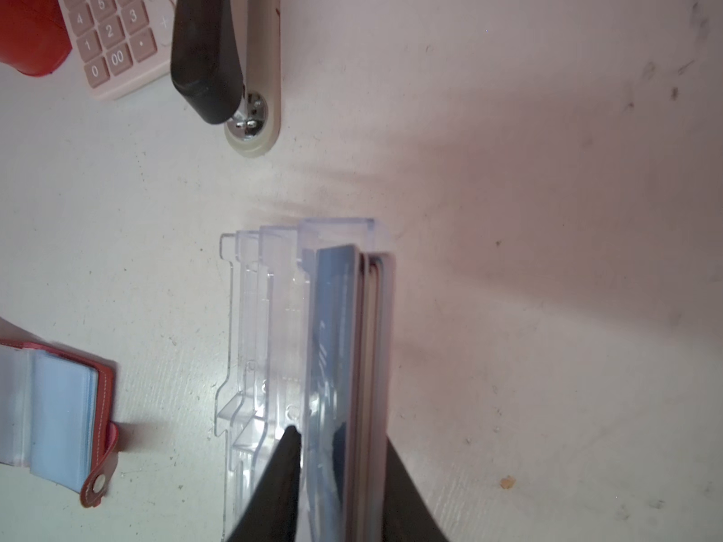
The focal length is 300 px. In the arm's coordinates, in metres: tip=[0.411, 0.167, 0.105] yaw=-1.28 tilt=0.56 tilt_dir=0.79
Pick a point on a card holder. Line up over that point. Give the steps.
Card holder: pixel (30, 409)
Where the gripper would land: (367, 362)
Error right in the image ≈ -0.283 m
Error up in the image ≈ -0.056 m
Image right, in the arm's axes = (cos(yaw), sin(yaw)) = (cos(-1.28), sin(-1.28)) = (0.287, -0.958)
Image up, in the arm's axes = (-sin(yaw), cos(yaw)) = (0.958, 0.287)
Move = error right · image right + error up · image up = -0.283 · (0.287, -0.958) + (-0.056) · (0.958, 0.287) = (-0.135, 0.255) m
New position = tip + move = (0.411, 0.167) + (-0.135, 0.255) = (0.276, 0.422) m
Length of the move = √((-0.135)² + 0.255²) = 0.289 m
Lined up already (within 0.02 m)? 0.289 ≥ 0.02, so no
